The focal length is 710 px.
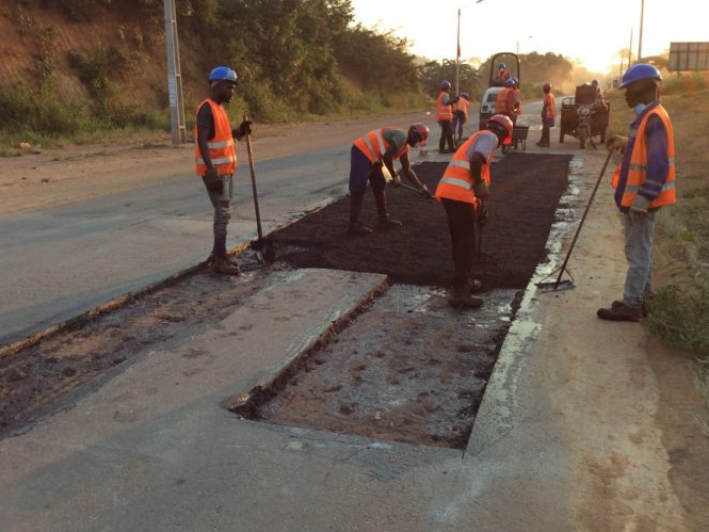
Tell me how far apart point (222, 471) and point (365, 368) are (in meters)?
1.51

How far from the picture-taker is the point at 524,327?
529cm

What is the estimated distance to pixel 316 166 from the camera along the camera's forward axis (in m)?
15.2

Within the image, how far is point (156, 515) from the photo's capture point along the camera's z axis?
9.55 feet

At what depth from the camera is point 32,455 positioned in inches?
133

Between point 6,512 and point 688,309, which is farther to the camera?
point 688,309

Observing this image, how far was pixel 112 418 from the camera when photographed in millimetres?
3769

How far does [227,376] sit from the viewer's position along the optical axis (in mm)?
4317

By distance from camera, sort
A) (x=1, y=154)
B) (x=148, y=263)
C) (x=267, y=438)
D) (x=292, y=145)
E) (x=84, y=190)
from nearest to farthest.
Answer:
(x=267, y=438) < (x=148, y=263) < (x=84, y=190) < (x=1, y=154) < (x=292, y=145)

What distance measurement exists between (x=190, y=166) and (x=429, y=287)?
9898mm

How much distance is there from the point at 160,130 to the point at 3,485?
21547 millimetres

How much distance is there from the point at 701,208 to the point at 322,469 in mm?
8760

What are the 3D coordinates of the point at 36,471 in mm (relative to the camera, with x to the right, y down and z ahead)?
(-1453, 941, 3246)

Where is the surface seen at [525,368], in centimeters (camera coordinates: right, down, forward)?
(108, 65, 452)

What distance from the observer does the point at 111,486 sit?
312 cm

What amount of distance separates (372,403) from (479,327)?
1612 millimetres

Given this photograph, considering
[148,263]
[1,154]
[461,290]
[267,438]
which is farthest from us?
[1,154]

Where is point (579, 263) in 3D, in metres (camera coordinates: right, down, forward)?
(2.25, -0.02, 7.13)

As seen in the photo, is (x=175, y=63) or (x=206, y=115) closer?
(x=206, y=115)

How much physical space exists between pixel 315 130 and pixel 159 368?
23454 mm

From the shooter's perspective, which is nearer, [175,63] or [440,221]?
[440,221]

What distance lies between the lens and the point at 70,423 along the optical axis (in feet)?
12.2

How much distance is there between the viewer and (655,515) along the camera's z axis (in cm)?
295
